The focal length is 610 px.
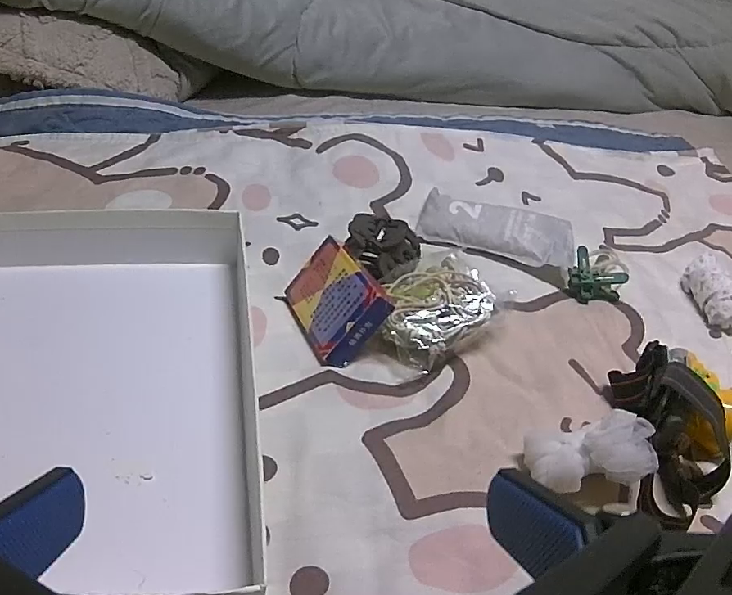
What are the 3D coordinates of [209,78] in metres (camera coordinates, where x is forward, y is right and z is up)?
(0.808, -0.215, 0.313)

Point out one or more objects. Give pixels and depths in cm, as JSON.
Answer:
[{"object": "green plastic clip", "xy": [594, 281], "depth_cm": 49.7}, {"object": "rolled white patterned cloth", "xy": [716, 294], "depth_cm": 48.5}, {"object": "puffy grey quilt", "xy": [450, 4], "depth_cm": 81.4}, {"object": "shallow box", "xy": [90, 380], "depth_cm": 38.1}]

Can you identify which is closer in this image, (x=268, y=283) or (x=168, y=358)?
(x=168, y=358)

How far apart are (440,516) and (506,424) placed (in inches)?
3.46

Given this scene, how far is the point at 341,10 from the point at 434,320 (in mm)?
547

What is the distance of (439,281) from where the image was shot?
45.0cm

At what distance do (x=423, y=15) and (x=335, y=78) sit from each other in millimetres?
164

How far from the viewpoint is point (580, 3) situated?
0.84m

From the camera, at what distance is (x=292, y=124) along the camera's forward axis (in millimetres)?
645

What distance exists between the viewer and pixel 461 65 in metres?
0.79

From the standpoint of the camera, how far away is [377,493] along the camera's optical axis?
341 mm

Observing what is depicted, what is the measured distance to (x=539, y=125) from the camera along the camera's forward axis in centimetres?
74.9

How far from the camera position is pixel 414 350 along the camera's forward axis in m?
0.42

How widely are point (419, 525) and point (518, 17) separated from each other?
2.473 ft

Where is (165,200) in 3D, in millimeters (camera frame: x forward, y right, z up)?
(559, -190, 94)

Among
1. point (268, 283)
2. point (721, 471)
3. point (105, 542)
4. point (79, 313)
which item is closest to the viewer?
point (105, 542)

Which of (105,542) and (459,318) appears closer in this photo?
(105,542)

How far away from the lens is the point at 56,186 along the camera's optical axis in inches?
21.74
